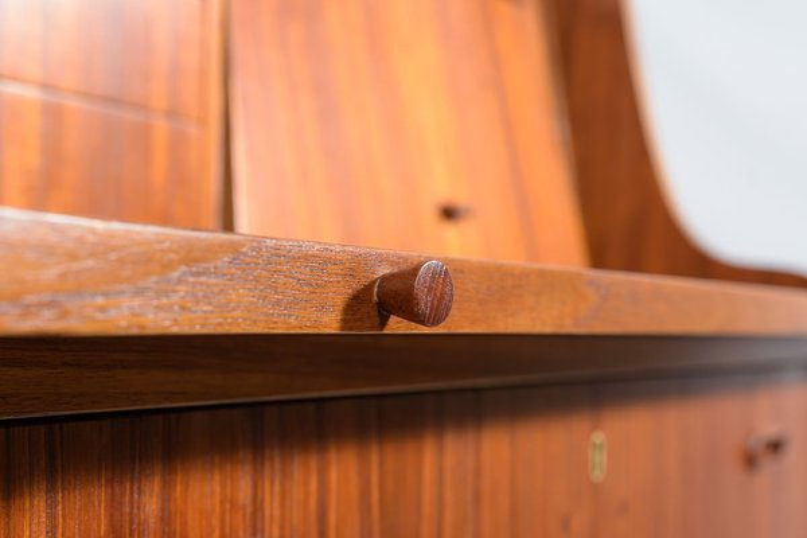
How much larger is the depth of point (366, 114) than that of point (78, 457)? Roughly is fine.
approximately 20cm
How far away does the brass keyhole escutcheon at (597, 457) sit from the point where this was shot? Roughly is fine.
approximately 54cm
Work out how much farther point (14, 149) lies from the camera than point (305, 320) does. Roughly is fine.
approximately 12cm
